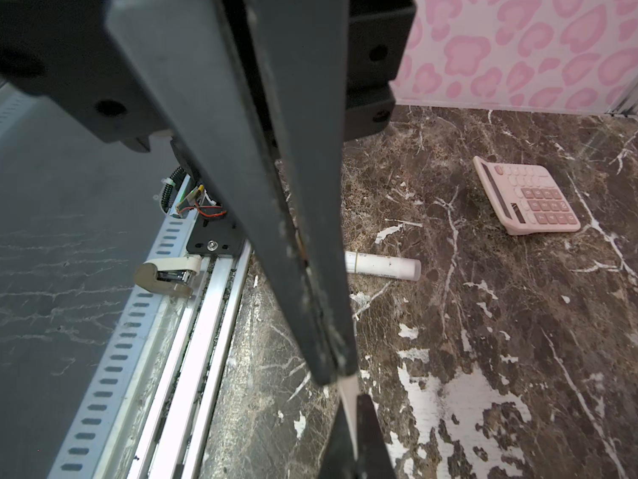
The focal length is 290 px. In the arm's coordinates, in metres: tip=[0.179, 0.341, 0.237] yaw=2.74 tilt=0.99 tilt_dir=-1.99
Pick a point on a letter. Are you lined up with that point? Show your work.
Letter: at (346, 395)
Going straight down, the gripper lands at: (343, 397)
Offset right in the picture ≈ -0.001 m
Offset up in the picture ≈ -0.002 m
Picture right, in the arm's axes = (cos(yaw), sin(yaw)) = (cos(2.74), sin(2.74)) = (-0.920, 0.391)
Picture up, in the arm's axes = (-sin(yaw), cos(yaw)) = (-0.391, -0.920)
Move = offset right × picture right + offset up × picture up = -0.001 × (-0.920, 0.391) + (-0.002) × (-0.391, -0.920) = (0.002, 0.001) m
Target = tip + move = (0.179, 0.341) + (0.002, 0.001) = (0.181, 0.342) m
Distance to move = √(0.002² + 0.001²) = 0.002 m
Lined up (within 0.02 m)? 0.002 < 0.02, so yes
